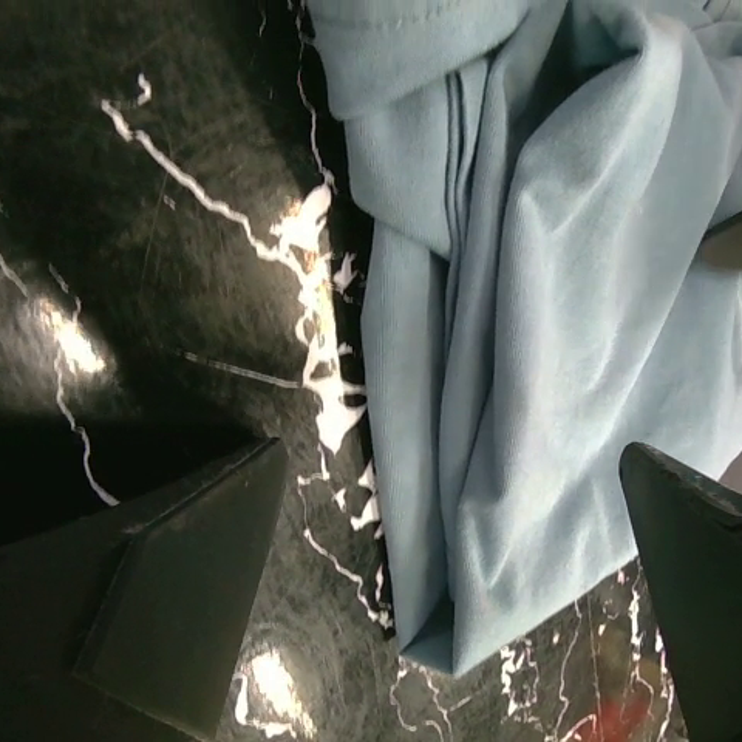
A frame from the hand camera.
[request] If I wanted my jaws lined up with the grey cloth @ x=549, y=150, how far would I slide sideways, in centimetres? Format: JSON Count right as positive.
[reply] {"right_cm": 2.4}
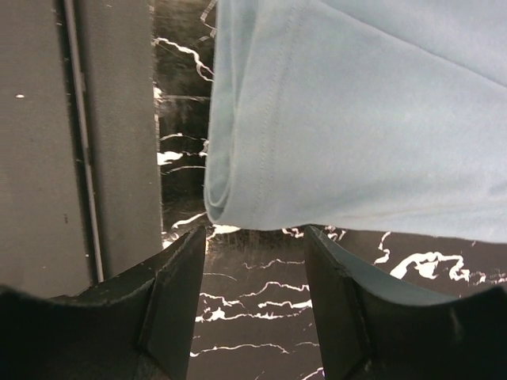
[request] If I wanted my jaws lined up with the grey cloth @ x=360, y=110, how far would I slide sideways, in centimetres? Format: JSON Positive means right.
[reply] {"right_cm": 6.5}
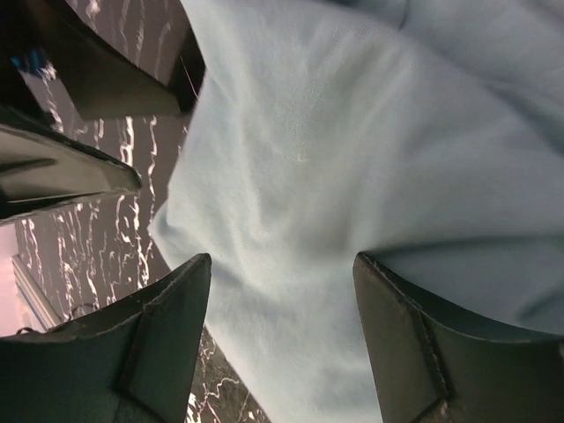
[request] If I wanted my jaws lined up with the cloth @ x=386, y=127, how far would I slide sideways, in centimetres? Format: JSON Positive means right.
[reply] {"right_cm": 3.6}
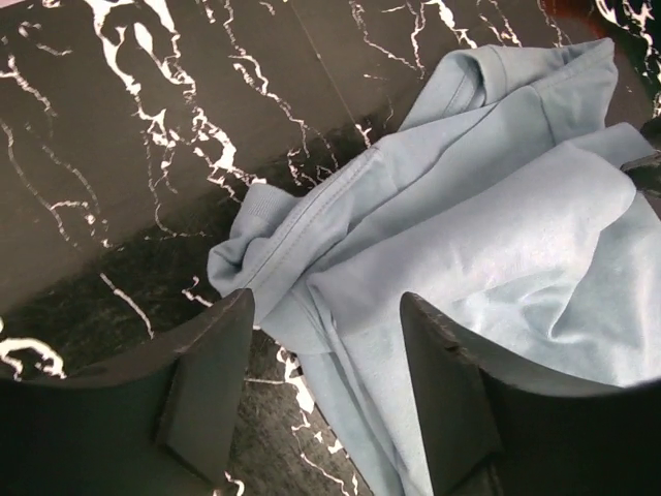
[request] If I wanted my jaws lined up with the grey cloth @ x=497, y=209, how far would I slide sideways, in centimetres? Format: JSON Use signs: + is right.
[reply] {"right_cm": 8.0}
